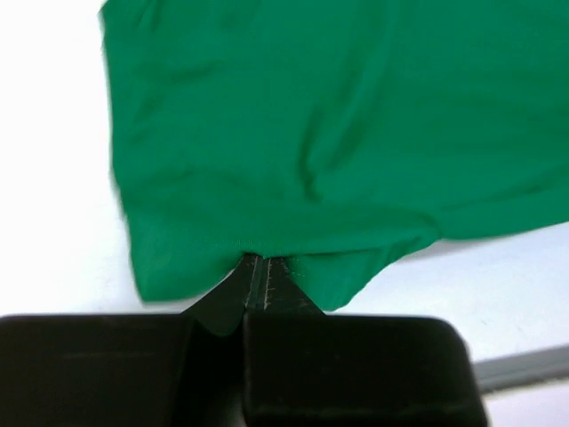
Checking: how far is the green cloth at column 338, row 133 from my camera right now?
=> I'd say 0.256 m.
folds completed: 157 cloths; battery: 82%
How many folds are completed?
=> 157 cloths
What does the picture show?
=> A black gripper at a rumpled green cloth on a white surface.
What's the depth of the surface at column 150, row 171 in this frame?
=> About 0.244 m.
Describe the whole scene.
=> A green cloth with soft folds lies across a white surface and runs out of the top and right of the view. Black gripper fingers reach in from the bottom and meet the cloth's lower edge. A grey strip crosses the lower right corner, and the image is a little blurry.
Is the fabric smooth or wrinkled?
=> It is wrinkled, with several soft folds.
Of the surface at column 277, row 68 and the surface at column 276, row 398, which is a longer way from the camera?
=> The surface at column 277, row 68 is more distant.
